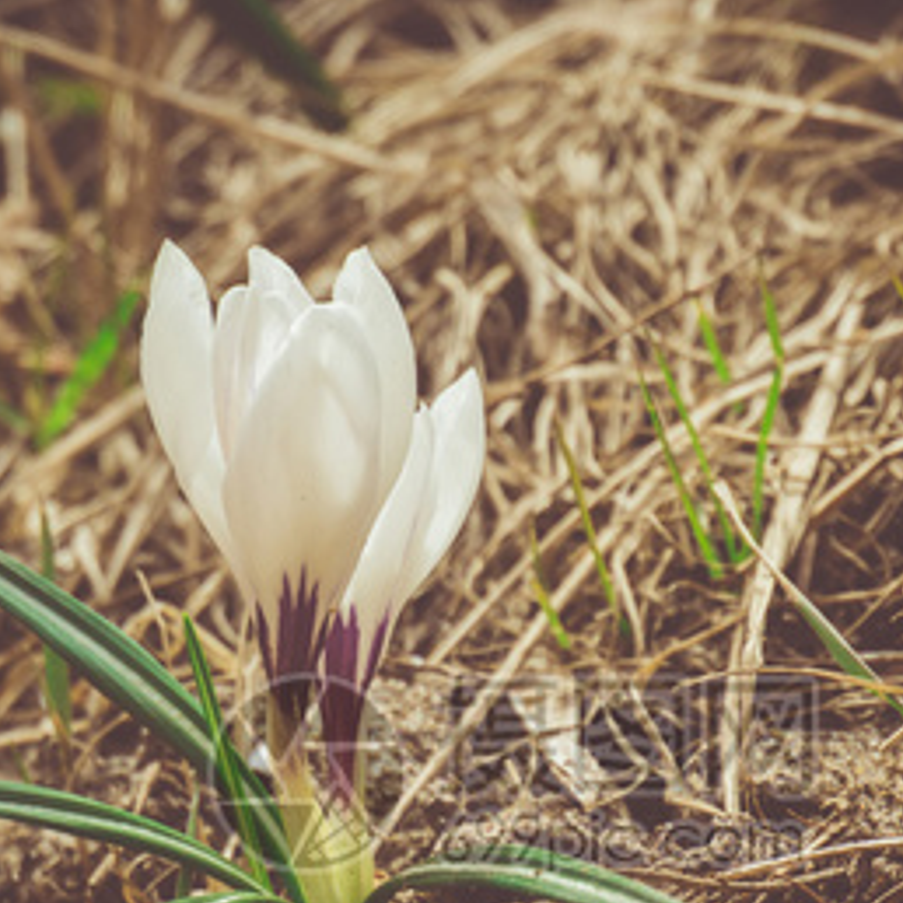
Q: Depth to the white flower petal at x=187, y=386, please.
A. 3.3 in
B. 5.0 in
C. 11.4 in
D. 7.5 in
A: C
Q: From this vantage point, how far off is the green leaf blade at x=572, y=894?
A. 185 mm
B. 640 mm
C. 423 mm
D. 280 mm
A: D
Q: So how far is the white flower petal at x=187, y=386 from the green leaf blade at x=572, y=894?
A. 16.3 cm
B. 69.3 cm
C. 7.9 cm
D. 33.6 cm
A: C
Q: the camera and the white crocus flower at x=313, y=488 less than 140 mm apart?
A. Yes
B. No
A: B
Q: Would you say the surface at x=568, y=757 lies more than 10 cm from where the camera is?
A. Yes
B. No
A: A
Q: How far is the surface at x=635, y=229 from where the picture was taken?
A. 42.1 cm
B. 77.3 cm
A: A
